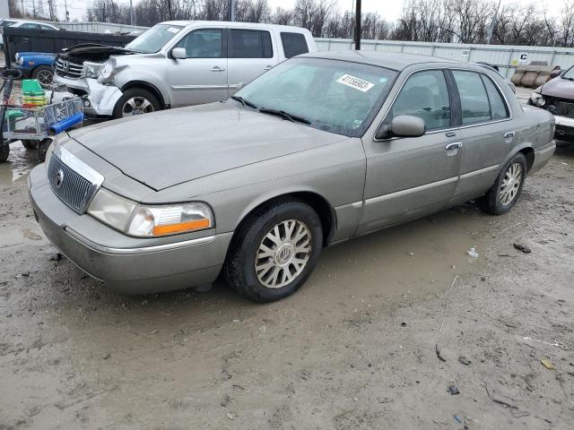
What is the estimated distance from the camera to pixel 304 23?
58438 millimetres

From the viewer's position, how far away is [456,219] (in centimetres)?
529

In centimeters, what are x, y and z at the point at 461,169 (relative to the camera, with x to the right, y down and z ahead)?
(157, -41, 438)

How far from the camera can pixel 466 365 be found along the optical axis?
9.61 feet

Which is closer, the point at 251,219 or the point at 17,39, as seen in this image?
the point at 251,219

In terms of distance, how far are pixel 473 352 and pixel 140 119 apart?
9.65ft

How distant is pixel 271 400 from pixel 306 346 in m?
0.52

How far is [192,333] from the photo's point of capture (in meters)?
3.01

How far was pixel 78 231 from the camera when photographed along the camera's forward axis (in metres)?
2.76

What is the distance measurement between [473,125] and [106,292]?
3.43 m

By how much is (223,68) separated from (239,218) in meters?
6.16

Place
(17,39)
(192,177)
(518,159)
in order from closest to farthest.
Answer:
(192,177) → (518,159) → (17,39)

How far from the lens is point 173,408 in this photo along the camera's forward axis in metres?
2.44

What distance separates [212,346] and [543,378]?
1969 mm

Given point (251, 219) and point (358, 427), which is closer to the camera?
point (358, 427)

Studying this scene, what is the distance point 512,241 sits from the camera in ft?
15.8

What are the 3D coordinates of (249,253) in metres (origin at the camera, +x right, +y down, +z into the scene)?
(-0.23, 0.24, 3.05)

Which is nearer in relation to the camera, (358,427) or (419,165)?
(358,427)

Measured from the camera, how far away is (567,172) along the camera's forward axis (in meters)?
7.75

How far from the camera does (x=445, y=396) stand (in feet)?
8.75

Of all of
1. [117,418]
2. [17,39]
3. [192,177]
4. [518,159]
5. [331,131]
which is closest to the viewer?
[117,418]

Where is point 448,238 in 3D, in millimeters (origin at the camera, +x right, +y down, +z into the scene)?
(1589, 233, 4770)

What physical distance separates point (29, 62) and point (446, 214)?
1271 centimetres
